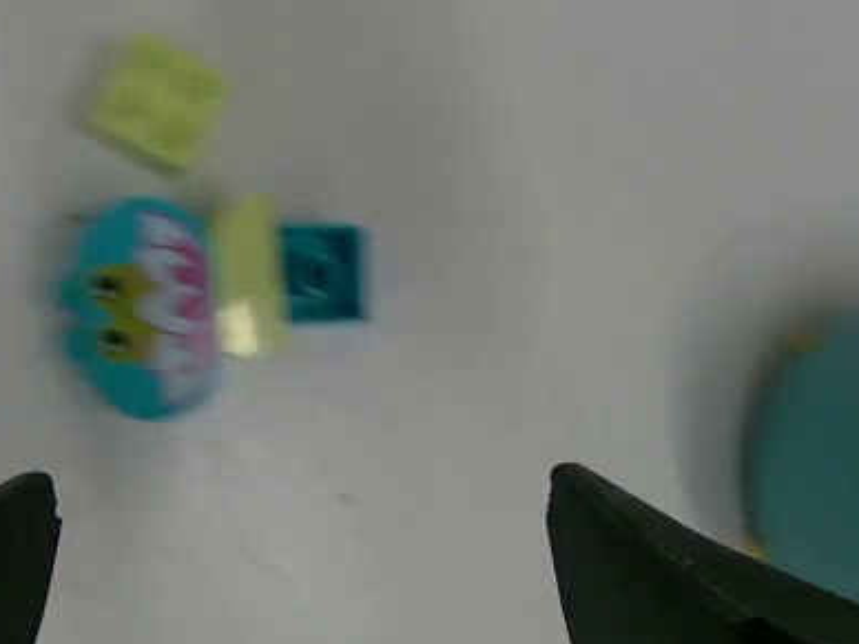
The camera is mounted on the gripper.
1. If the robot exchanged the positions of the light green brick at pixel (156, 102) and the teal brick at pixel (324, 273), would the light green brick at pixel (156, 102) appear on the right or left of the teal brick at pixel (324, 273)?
right
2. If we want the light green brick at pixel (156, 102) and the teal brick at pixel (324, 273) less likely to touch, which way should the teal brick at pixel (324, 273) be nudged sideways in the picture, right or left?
right
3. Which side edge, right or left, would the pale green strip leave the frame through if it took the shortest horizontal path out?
left
